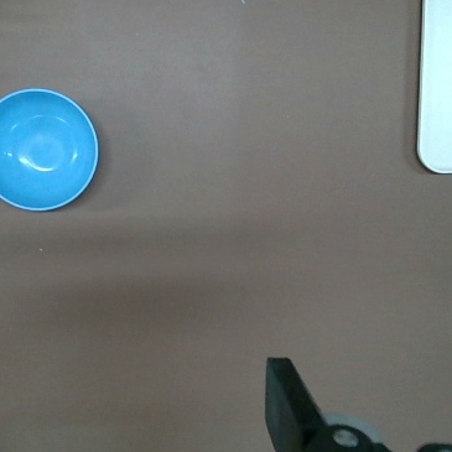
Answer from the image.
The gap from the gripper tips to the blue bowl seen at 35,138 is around 43.5 centimeters.
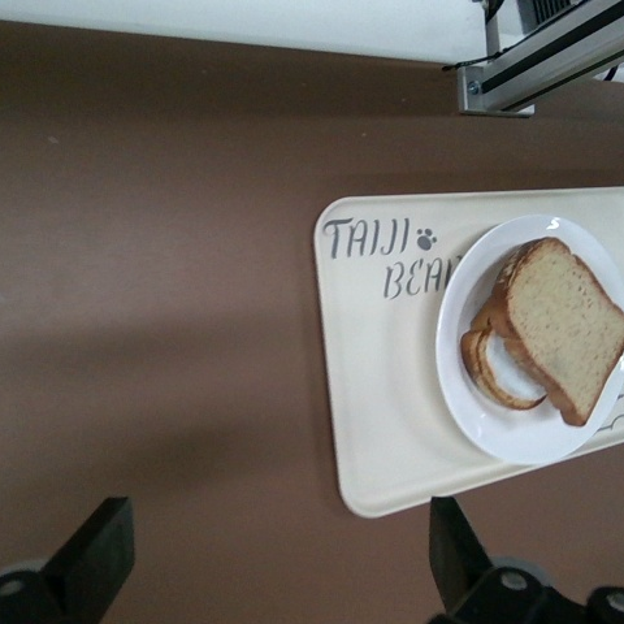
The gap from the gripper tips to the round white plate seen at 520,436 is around 38.4 centimeters.
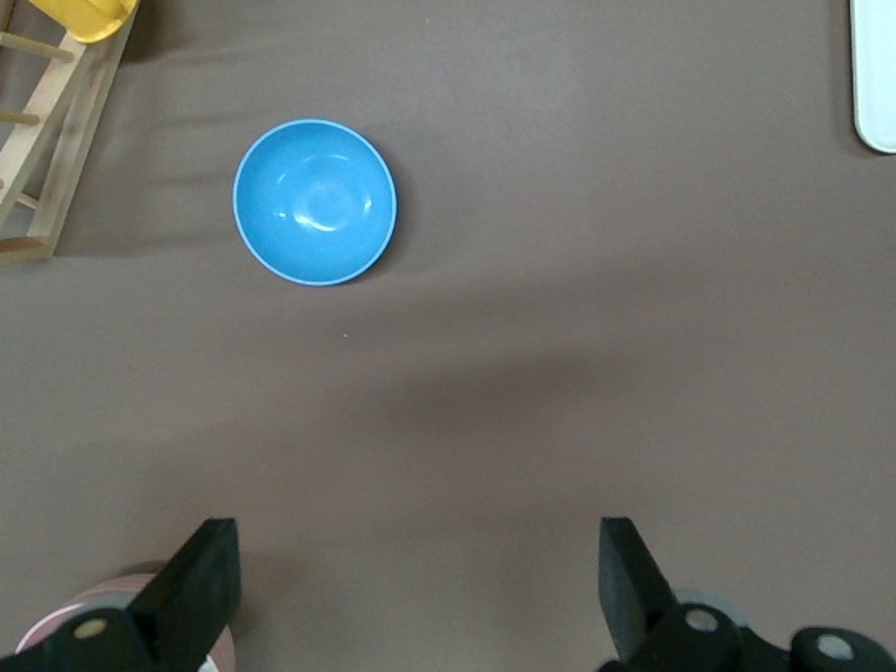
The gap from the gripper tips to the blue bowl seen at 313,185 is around 41.8 centimeters.
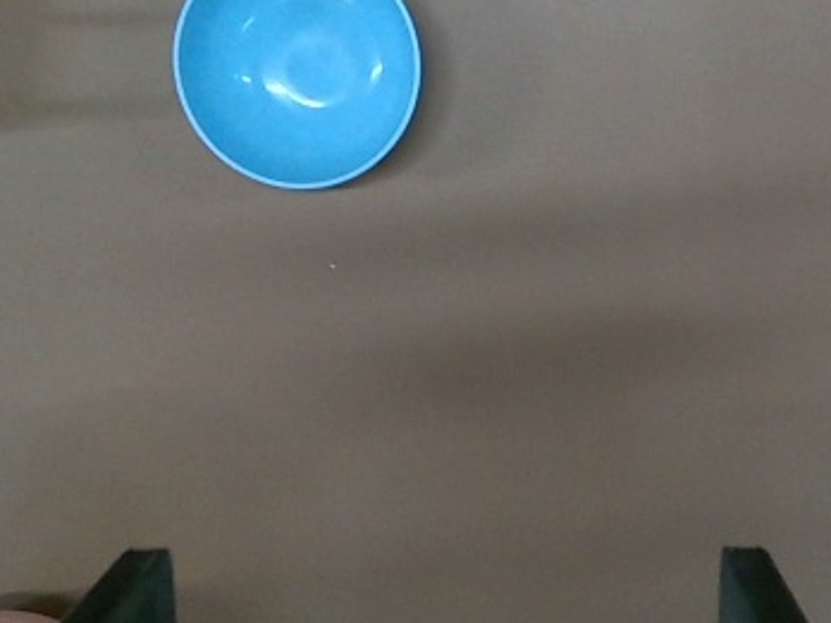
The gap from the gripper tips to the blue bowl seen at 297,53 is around 41.6 centimeters.
